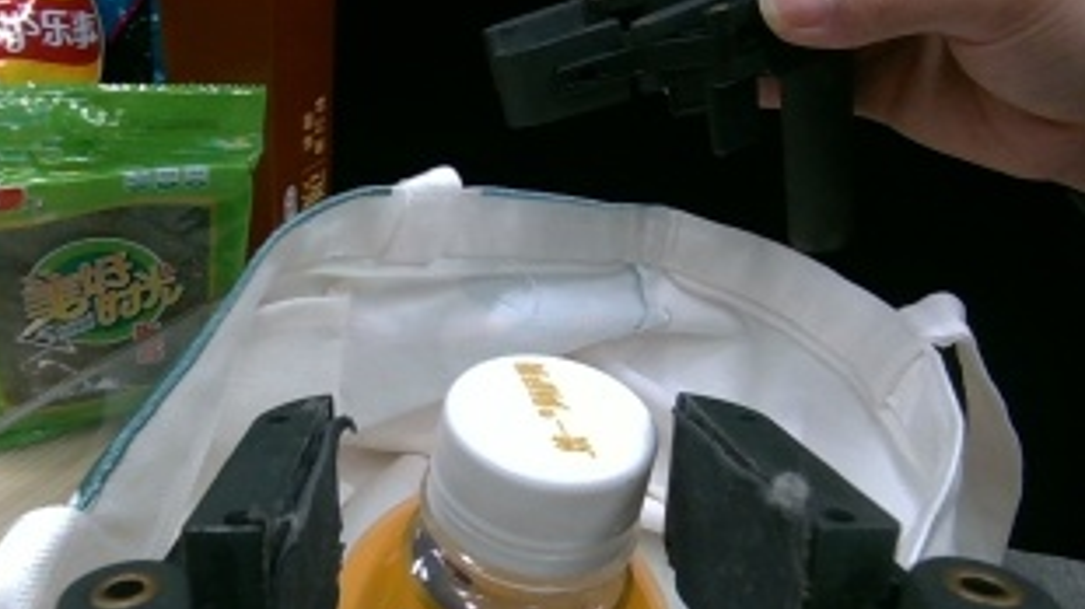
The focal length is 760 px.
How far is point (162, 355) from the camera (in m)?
0.316
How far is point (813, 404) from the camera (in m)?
0.276
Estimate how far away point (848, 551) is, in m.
0.072
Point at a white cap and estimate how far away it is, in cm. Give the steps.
Pixel: (544, 453)
Endpoints: (439, 442), (643, 491)
Size in the image = √((643 - 439)² + (491 - 442)²) = 210 px
Actual size ≈ 2.8 cm
Distance = focal length · actual size / size in the image = 760 · 2.8 / 210 = 10.1 cm
